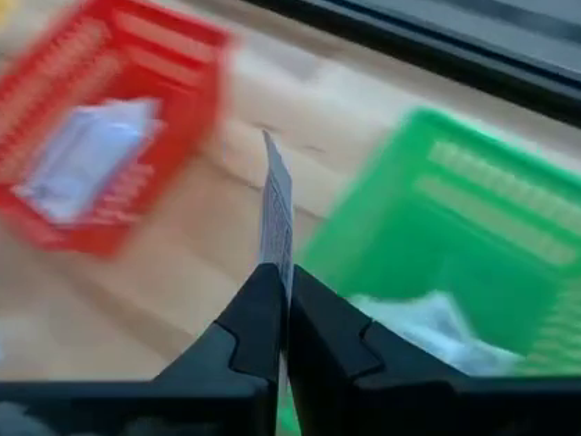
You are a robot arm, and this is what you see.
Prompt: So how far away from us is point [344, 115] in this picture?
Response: Point [344, 115] is at a depth of 11 in.

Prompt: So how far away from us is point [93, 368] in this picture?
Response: Point [93, 368] is at a depth of 9 in.

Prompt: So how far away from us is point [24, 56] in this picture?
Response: Point [24, 56] is at a depth of 10 in.

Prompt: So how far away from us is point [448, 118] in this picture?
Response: Point [448, 118] is at a depth of 8 in.

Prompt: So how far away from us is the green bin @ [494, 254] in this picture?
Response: The green bin @ [494, 254] is at a depth of 9 in.

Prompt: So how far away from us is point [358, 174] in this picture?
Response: Point [358, 174] is at a depth of 11 in.

